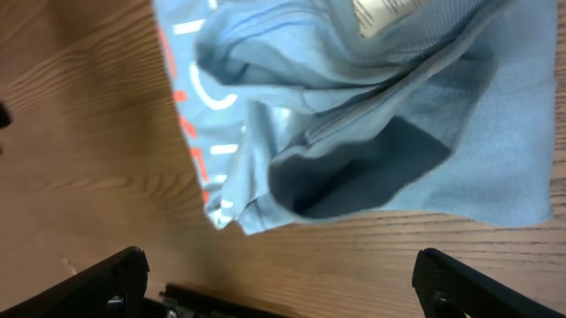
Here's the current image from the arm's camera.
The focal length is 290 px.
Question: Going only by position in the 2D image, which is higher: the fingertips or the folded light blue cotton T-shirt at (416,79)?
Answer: the folded light blue cotton T-shirt at (416,79)

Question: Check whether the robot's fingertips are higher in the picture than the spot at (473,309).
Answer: yes

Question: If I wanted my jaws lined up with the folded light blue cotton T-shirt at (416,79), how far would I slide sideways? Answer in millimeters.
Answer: 58 right

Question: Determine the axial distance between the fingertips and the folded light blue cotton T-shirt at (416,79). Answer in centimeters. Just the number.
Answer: 5.4

